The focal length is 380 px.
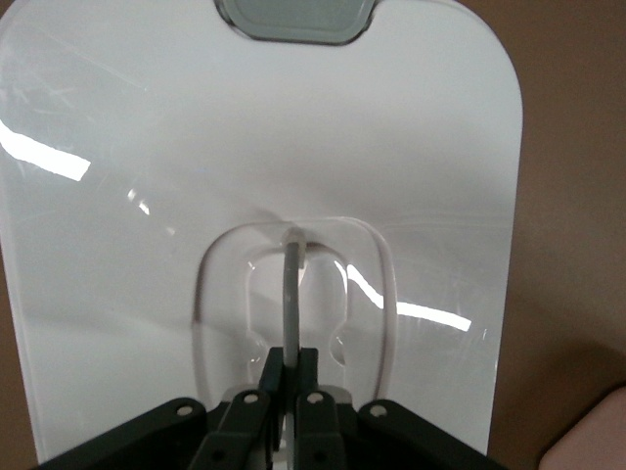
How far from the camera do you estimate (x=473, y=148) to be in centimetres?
18.6

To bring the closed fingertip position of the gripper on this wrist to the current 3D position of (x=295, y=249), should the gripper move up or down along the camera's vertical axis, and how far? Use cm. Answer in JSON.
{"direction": "up", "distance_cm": 5.8}

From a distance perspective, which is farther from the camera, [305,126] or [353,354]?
[353,354]

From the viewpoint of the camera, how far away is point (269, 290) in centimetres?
19.2

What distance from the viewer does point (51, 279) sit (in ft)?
0.557

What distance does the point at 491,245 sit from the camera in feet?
0.651

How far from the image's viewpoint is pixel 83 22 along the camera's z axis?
0.145m

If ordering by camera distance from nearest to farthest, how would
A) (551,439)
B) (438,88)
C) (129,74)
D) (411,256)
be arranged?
(129,74) < (438,88) < (411,256) < (551,439)

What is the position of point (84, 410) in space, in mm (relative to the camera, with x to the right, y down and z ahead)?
(-114, 85, 186)

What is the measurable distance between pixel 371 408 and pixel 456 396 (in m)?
0.126

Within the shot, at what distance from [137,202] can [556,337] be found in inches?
18.66

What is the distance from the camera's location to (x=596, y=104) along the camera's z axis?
0.362m

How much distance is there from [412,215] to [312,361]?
0.295 ft

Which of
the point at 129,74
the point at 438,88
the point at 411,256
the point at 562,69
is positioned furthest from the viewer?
the point at 562,69

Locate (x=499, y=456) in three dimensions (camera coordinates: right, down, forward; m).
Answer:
(0.245, 0.291, 0.502)

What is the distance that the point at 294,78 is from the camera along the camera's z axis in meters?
0.163

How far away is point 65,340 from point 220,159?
112 millimetres

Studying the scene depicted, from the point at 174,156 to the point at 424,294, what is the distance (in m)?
0.143

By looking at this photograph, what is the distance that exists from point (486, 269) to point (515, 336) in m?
0.299

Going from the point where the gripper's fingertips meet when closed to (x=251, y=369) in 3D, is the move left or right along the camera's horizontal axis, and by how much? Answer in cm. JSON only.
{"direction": "left", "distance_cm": 2.3}

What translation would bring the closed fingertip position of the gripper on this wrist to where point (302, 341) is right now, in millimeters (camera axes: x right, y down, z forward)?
(3, -9, 34)

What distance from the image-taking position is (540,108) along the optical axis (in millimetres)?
363

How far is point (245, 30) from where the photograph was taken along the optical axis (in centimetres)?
15.2

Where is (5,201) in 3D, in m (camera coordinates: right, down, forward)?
(-0.127, -0.016, 0.154)

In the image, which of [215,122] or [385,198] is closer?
[215,122]

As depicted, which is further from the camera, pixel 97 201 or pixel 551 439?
pixel 551 439

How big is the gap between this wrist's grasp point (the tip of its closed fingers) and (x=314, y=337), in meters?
0.038
